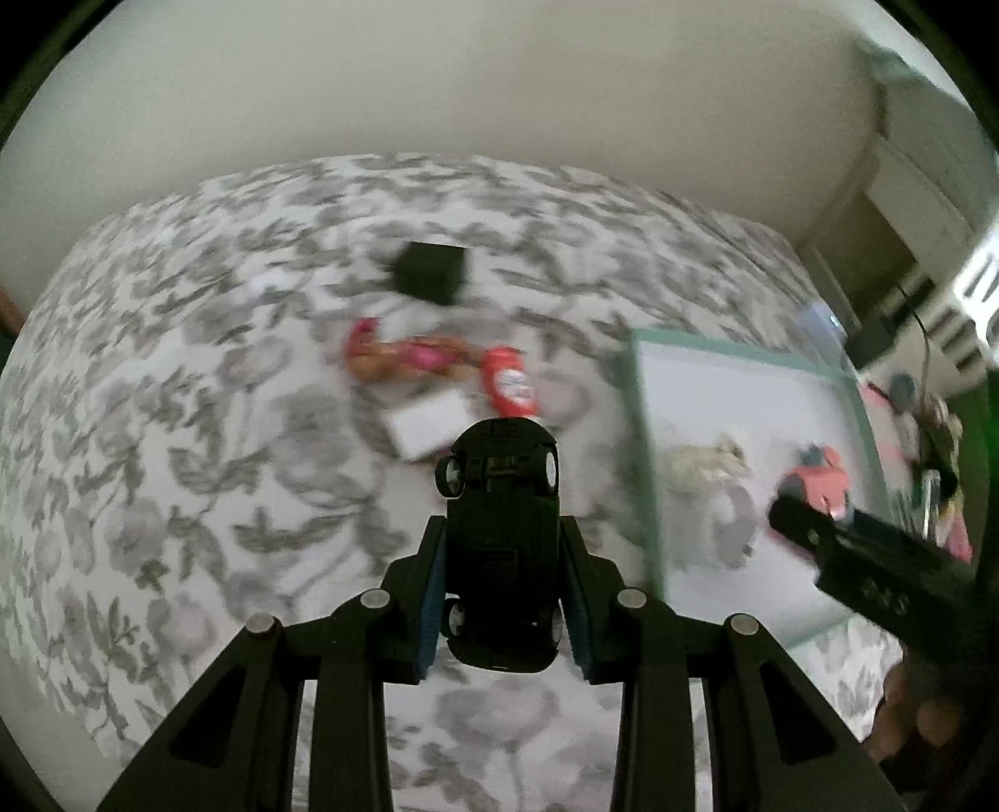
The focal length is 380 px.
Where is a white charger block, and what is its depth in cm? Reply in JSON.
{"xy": [428, 424], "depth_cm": 19.9}
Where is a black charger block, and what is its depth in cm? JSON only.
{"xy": [428, 272], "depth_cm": 25.8}
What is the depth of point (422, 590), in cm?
8.5
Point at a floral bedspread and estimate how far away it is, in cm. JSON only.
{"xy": [199, 469], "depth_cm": 20.6}
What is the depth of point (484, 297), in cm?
28.7
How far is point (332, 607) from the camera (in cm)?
18.7
